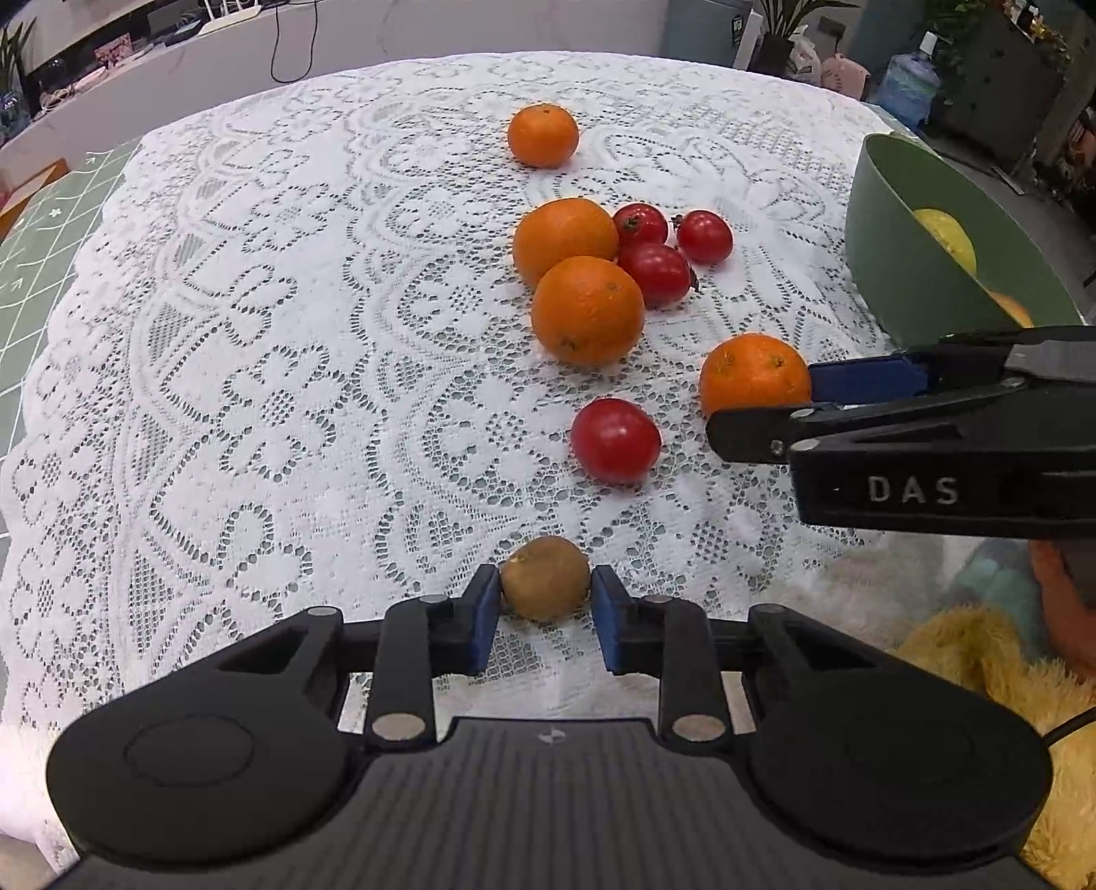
To push the yellow-green fruit at (942, 224) off the nearer of the photo's left and right edges, which side of it do I poke, left or right?
left
To slip past the yellow-green fruit at (942, 224) without contact, should the gripper travel along the right or left part of the frame?
left
